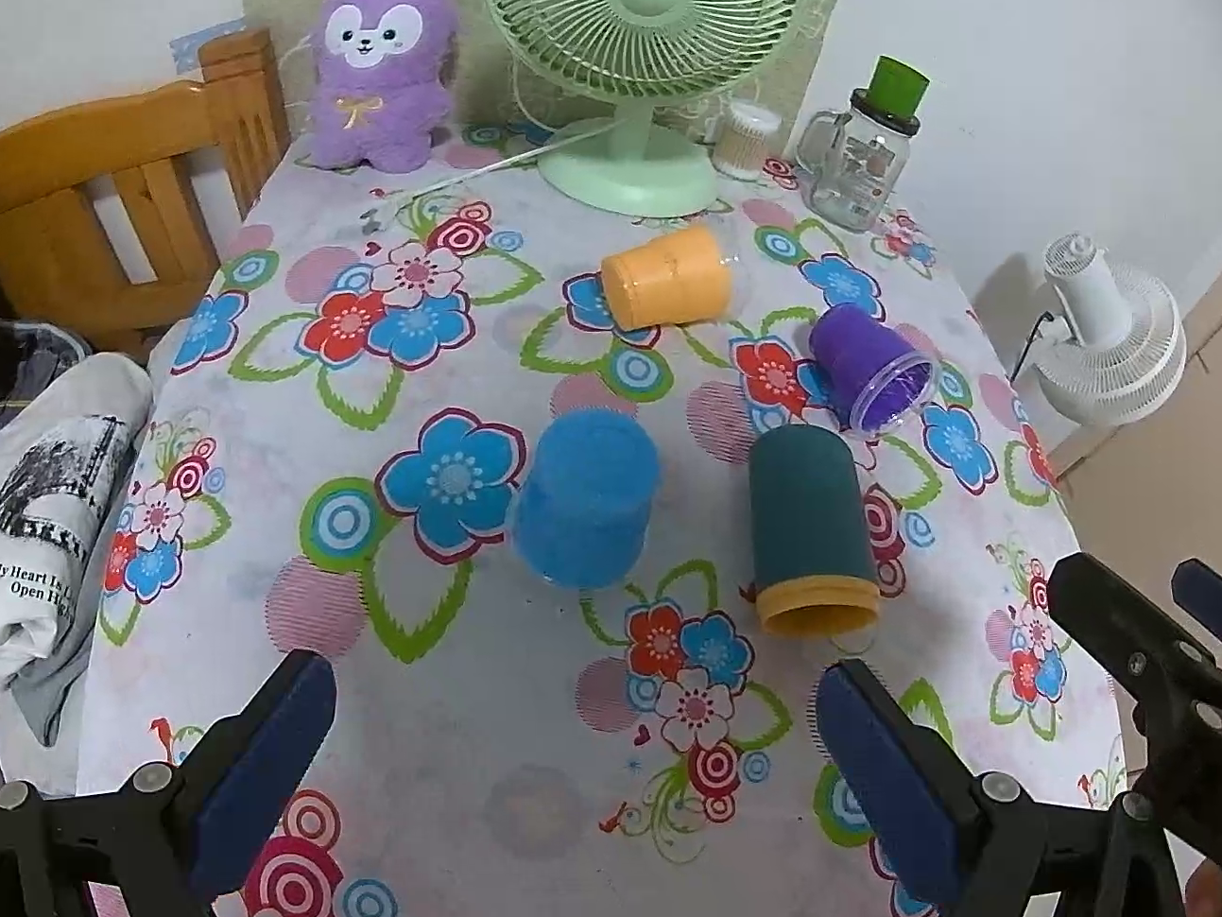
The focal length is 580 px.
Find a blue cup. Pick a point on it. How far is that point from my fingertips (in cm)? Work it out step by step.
Where the fingertips would meet: pixel (570, 638), depth ≈ 13.1 cm
Blue cup: pixel (586, 496), depth ≈ 23.9 cm
Ahead = object depth - fingertip depth = 23.9 - 13.1 = 10.8 cm
Right of the fingertips ≈ 0.7 cm
Down from the fingertips ≈ -3.1 cm
Straight-line distance = sqrt(ahead^2 + right^2 + down^2) = sqrt(10.8^2 + 0.7^2 + (-3.1)^2) = 11.3 cm
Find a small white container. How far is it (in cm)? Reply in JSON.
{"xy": [742, 137], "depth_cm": 48.8}
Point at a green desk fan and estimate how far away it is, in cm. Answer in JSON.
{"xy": [643, 9], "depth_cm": 27.3}
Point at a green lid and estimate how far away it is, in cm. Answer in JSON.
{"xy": [899, 84], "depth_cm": 37.0}
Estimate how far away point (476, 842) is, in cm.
23.2
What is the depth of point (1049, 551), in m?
0.35
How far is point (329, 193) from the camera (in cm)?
45.3
